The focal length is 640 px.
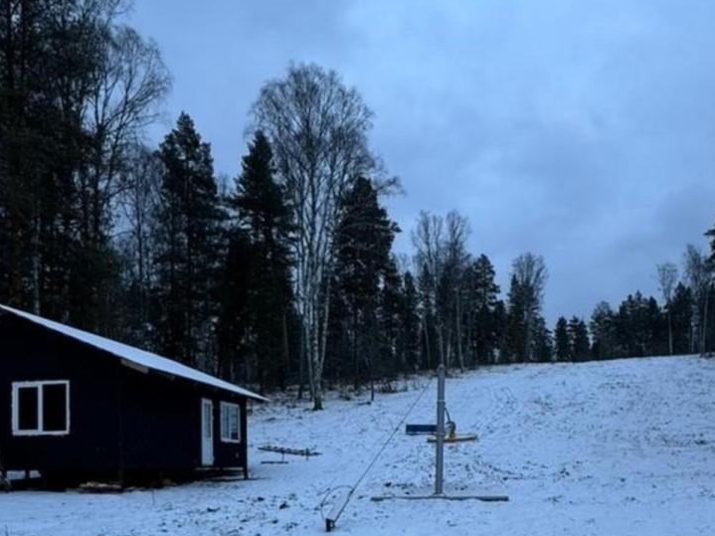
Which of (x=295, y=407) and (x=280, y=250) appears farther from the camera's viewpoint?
(x=280, y=250)

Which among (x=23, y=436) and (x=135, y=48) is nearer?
(x=23, y=436)

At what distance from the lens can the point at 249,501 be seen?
14.0m

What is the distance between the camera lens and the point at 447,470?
57.8 ft

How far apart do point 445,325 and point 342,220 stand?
96.7 ft

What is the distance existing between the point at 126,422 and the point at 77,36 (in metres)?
13.6

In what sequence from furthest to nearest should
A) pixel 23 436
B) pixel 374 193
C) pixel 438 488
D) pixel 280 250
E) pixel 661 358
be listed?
pixel 661 358 > pixel 280 250 > pixel 374 193 > pixel 23 436 > pixel 438 488

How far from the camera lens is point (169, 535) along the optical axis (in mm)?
10165

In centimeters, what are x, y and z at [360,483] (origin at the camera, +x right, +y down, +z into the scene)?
(9, 563, 1630)

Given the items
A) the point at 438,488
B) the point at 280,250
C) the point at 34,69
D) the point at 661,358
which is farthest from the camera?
the point at 661,358

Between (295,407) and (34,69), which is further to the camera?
(295,407)

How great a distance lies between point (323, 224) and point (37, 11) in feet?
47.9

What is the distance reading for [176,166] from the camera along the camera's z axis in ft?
119

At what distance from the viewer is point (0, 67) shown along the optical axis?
21336 millimetres

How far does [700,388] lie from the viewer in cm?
3215

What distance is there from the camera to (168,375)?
16.2 meters

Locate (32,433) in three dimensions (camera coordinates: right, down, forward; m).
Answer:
(-7.98, 4.10, 16.11)

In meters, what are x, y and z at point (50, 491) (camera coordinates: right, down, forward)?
(-7.33, 5.38, 15.53)

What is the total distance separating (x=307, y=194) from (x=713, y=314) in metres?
59.0

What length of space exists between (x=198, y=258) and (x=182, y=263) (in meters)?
1.10

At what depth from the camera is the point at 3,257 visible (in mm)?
20639

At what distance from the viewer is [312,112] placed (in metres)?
31.8

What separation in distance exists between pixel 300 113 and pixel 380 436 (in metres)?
16.2
